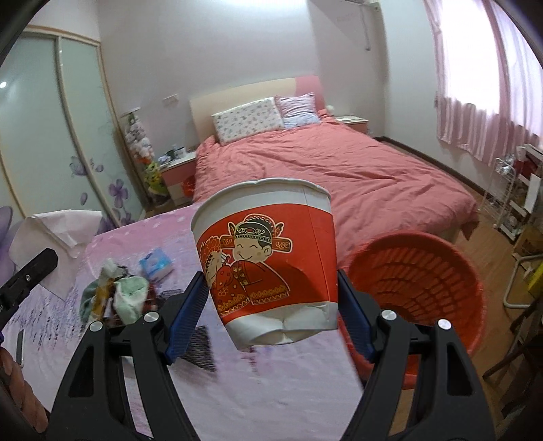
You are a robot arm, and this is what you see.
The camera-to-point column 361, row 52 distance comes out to 191.7 cm.
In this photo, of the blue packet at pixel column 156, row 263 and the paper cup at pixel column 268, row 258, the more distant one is the blue packet.
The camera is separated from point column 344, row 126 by 184.9 cm.
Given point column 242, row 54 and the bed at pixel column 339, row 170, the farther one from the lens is point column 242, row 54.
